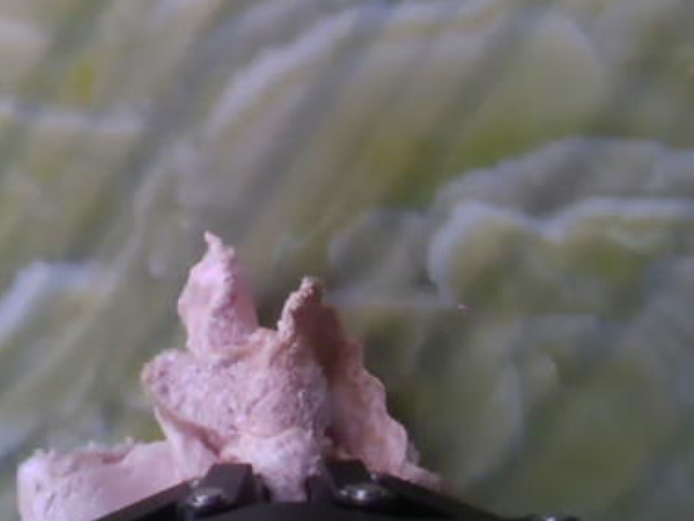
### Say how far point (x=613, y=54) is from point (x=34, y=247).
Options: 0.06 m | 0.11 m | 0.20 m
0.20 m

### Compute the norm of the vector from point (x=76, y=291) to point (x=8, y=497).
Options: 0.04 m | 0.08 m | 0.05 m
0.08 m

### Point (x=34, y=247) is how far from the camera?
Options: 0.28 m | 0.53 m
0.28 m

### What's the z-distance of point (x=8, y=497) from the camera?
Options: 0.29 m | 0.61 m | 0.14 m | 1.29 m
0.29 m

### From the camera, how far is point (x=76, y=291)?
Options: 0.51 m | 0.28 m
0.28 m

